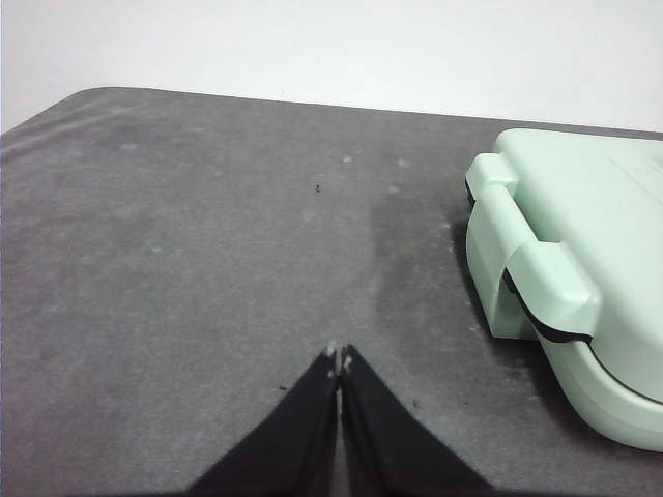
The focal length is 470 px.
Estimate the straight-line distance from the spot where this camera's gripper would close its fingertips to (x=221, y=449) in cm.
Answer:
13.2

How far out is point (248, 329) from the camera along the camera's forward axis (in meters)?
0.290

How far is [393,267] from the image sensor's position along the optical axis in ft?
1.173

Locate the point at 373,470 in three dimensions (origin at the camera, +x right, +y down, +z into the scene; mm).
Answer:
(5, 35, 74)

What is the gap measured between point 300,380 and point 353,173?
1.341ft

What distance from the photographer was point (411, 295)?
0.331 metres

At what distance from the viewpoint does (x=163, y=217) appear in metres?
0.390

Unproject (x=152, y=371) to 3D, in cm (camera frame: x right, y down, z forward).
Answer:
(-10.2, 6.7, 25.8)

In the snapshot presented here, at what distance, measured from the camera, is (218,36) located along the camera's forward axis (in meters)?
0.639

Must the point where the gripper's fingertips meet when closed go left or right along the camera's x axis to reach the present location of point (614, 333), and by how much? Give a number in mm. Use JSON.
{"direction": "right", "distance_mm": 117}

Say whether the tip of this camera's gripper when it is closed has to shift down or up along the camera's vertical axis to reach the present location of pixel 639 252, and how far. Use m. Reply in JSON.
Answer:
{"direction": "up", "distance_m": 0.028}

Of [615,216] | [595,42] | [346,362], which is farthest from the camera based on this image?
[595,42]

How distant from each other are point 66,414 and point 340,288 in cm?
17.6

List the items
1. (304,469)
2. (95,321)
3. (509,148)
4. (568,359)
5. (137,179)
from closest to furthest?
(304,469) < (568,359) < (95,321) < (509,148) < (137,179)

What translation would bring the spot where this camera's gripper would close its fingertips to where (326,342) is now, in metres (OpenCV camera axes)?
(-0.009, 0.027, 0.164)

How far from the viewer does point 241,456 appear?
0.074m

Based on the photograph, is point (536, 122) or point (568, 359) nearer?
point (568, 359)

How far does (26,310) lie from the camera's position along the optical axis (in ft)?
0.951

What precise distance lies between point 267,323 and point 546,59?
0.575 metres

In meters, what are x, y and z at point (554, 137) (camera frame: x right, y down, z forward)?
(0.168, -0.087, 0.369)

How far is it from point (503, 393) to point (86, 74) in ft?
2.249

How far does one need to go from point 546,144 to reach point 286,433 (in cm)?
33.8

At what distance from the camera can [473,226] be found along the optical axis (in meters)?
0.327

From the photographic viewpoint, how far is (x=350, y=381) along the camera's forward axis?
0.326 feet

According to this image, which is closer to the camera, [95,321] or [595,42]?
[95,321]

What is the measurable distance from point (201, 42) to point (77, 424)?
0.556 metres

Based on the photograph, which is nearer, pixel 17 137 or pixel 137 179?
pixel 137 179
